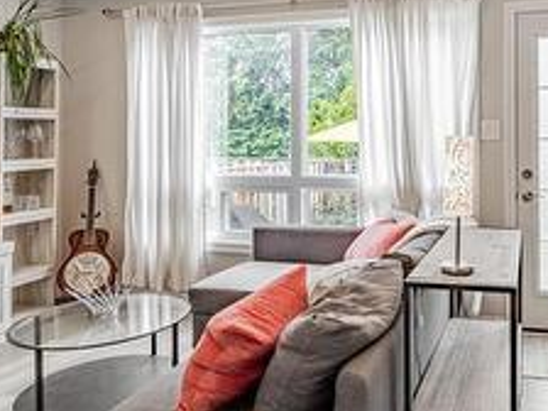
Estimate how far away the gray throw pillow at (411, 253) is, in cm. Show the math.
Edges: (446, 226), (403, 270)
Real span ≈ 25.9 cm
Span in pixels = √((446 − 403)² + (270 − 226)²) = 62 px
Focal length ≈ 700 px
Depth = focal length × real span ÷ span in pixels = 700 × 25.9 ÷ 62 = 292.4 cm
